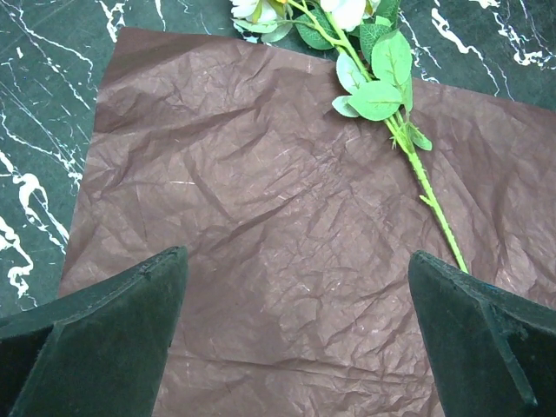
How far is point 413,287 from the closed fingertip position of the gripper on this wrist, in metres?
0.05

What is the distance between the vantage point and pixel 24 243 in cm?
30.5

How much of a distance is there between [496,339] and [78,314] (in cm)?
9.2

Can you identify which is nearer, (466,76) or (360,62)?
(360,62)

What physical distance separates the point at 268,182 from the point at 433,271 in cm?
21.7

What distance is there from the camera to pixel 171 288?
0.446ft

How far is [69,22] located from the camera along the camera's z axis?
12.60 inches

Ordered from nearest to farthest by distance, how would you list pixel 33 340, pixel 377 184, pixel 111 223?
pixel 33 340, pixel 111 223, pixel 377 184

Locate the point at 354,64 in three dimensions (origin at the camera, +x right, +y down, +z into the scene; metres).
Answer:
(0.066, -0.122, 0.316)

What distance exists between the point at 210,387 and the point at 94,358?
249 mm

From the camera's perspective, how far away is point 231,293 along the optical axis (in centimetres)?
31.4

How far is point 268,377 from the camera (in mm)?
312

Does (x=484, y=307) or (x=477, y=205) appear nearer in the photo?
(x=484, y=307)

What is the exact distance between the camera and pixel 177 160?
317 mm

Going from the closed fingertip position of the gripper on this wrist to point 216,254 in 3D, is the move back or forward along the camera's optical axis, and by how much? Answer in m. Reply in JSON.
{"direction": "forward", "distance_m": 0.167}

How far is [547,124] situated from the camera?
0.34 meters

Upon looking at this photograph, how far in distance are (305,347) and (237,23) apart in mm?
278

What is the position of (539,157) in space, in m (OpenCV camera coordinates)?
(0.251, -0.049, 0.341)

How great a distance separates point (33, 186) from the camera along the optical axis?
1.014ft

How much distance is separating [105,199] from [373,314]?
0.795 ft

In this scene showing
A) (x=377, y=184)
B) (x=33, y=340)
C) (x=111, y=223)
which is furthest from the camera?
(x=377, y=184)

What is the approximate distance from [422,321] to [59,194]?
29.3 centimetres

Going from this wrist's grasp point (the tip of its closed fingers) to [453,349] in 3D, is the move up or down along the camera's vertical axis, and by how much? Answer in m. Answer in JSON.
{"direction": "down", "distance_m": 0.022}

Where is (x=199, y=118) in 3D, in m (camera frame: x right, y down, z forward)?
(-0.065, -0.075, 0.320)

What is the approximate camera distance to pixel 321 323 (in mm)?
318

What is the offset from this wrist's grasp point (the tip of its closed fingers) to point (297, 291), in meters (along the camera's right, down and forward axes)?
(0.010, 0.051, 0.169)

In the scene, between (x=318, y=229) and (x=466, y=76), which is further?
(x=466, y=76)
